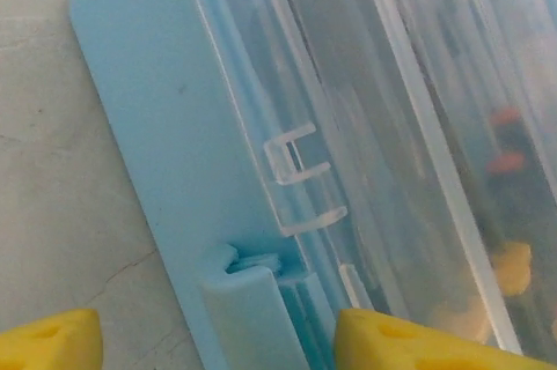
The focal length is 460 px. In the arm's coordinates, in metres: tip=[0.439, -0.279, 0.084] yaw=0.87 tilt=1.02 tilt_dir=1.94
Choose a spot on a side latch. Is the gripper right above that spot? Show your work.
Side latch: at (265, 347)
Spot straight below the gripper: (217, 334)
Gap right in the image ~ 0.010 m
Gap up in the image ~ -0.002 m
Image right, in the arm's axes = (cos(yaw), sin(yaw)) = (cos(0.87), sin(0.87)) = (0.645, 0.764)
Image up, in the arm's axes = (-sin(yaw), cos(yaw)) = (-0.764, 0.645)
Move = gap right * image right + gap up * image up = 0.010 * (0.645, 0.764) + (-0.002) * (-0.764, 0.645) = (0.008, 0.006) m
Target = tip + move = (0.439, -0.279) + (0.008, 0.006) = (0.447, -0.273) m
Length of the move = sqrt(0.008**2 + 0.006**2) = 0.010 m
Lined up (within 0.02 m)? 0.010 < 0.02, so yes
